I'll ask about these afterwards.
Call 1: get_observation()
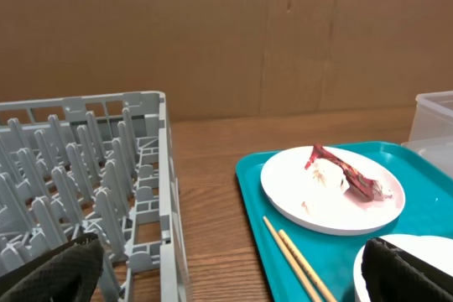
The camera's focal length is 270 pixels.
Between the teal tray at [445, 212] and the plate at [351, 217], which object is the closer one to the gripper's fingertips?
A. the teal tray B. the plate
B. the plate
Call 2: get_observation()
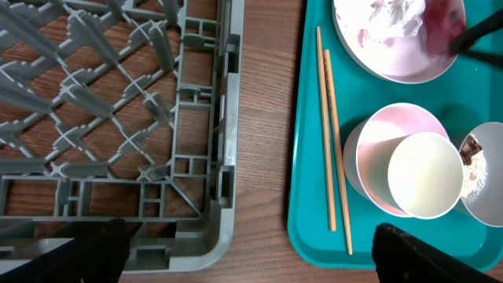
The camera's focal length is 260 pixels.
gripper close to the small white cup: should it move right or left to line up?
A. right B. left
A. right
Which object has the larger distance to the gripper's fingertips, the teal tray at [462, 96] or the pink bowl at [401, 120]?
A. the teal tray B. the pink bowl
A. the teal tray
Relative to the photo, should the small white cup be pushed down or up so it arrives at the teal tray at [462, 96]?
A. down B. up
B. up
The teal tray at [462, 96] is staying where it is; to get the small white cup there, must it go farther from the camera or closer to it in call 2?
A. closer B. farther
B. farther
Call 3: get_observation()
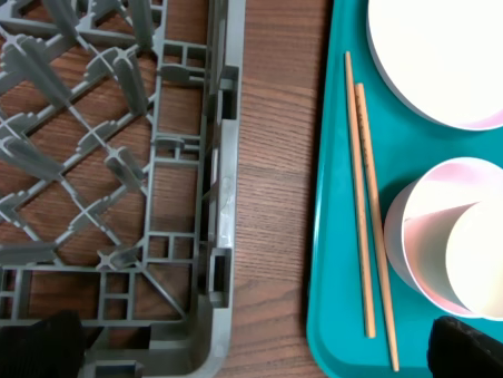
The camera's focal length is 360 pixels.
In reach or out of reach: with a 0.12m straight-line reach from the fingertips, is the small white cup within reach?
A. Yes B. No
B. No
